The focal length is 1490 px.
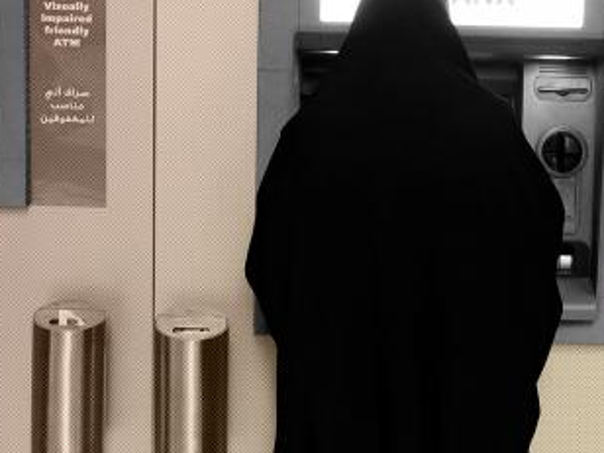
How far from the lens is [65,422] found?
8.85ft

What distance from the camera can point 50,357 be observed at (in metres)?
2.66

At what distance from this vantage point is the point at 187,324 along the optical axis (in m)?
2.72

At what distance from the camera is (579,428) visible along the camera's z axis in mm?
2906

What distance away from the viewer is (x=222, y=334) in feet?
8.84

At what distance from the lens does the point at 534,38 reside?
271 cm

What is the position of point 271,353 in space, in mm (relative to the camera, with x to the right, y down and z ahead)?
(-59, 242, 2853)

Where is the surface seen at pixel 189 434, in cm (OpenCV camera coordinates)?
(-20, 38, 271)

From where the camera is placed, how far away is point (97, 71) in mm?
2723

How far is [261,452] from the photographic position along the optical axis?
288cm

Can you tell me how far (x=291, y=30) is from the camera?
271cm

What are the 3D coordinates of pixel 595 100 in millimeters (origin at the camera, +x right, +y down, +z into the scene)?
(518, -225, 2751)

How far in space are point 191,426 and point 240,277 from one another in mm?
302

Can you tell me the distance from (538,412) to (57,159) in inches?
38.0
